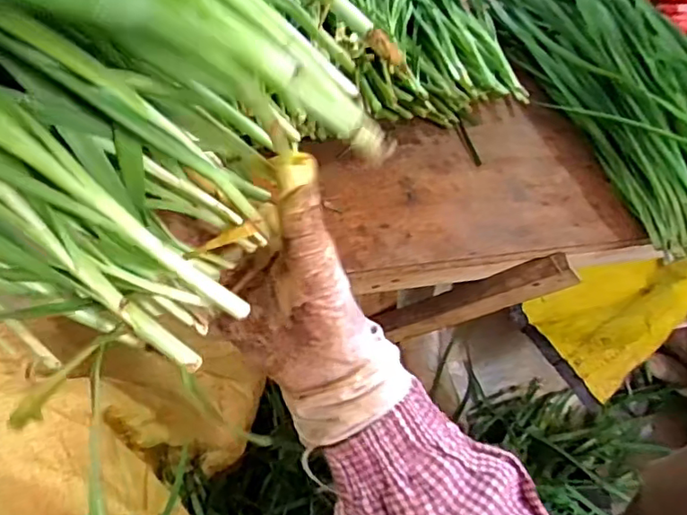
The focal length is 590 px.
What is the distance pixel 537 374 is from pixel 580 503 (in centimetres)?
17.0

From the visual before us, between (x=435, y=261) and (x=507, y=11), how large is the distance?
1.117 feet

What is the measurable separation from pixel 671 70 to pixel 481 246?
23.7 cm

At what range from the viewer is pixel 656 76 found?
19.99 inches

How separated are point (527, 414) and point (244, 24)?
0.761m

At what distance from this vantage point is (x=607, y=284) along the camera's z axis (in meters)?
0.753

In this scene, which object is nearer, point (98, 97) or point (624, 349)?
point (98, 97)

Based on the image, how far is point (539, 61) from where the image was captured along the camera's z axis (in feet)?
1.930

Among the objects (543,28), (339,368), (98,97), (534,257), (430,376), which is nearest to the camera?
(98,97)

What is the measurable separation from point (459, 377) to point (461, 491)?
0.541 meters

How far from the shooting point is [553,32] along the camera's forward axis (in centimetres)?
59.5

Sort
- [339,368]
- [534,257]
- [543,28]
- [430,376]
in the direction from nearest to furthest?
1. [339,368]
2. [534,257]
3. [543,28]
4. [430,376]

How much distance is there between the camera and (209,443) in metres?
0.708

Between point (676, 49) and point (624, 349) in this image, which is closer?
point (676, 49)

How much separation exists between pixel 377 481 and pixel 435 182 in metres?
0.306

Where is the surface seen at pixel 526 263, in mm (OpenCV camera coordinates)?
(158, 5, 497)

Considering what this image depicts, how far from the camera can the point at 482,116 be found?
57.1 cm

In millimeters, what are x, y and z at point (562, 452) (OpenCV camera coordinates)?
(292, 258, 774)

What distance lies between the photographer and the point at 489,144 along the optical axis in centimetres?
55.1

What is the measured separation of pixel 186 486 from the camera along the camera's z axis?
678 millimetres

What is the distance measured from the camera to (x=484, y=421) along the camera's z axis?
804 millimetres

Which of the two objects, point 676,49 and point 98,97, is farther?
point 676,49

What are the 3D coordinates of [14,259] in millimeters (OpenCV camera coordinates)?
(-110, 1, 201)
